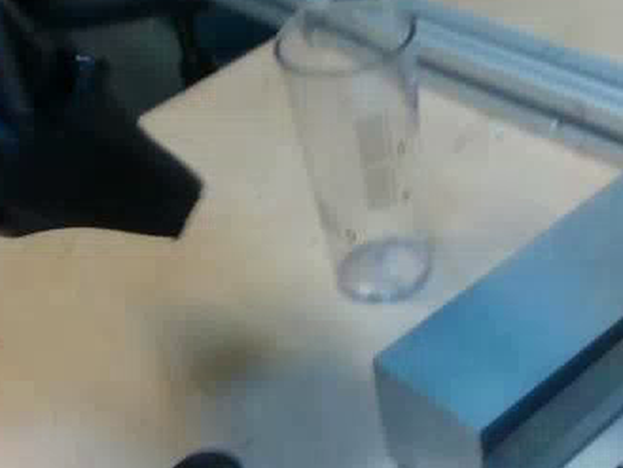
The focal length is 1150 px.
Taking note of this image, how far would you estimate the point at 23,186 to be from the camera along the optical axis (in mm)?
304

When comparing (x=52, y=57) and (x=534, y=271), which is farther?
(x=534, y=271)

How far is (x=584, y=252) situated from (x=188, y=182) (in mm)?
146

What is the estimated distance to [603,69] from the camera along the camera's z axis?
541mm

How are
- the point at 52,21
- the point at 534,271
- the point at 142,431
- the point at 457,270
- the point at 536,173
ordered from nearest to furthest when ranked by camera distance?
1. the point at 534,271
2. the point at 142,431
3. the point at 457,270
4. the point at 536,173
5. the point at 52,21

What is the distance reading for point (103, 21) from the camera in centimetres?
133.9

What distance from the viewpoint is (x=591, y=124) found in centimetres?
53.3

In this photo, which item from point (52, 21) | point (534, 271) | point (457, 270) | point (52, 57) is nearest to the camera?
point (52, 57)

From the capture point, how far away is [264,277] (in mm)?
516

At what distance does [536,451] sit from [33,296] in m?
0.276

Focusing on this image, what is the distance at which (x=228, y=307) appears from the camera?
0.505 m

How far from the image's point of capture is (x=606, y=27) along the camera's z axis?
62.5cm

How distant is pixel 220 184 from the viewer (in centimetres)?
57.9

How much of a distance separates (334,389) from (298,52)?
131mm

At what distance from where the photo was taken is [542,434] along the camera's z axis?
1.153 feet

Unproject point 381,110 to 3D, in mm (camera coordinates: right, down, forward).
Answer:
(25, -44, 428)

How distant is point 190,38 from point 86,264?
113.4 centimetres

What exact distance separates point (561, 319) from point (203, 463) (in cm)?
13.1

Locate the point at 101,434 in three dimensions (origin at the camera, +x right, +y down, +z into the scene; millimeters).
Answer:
(-85, 81, 458)

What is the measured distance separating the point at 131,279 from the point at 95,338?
0.130 feet

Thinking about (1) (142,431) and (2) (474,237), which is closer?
(1) (142,431)

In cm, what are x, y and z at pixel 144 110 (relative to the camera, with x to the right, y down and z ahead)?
(-29.4, -21.7, 206.2)

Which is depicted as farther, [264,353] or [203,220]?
[203,220]
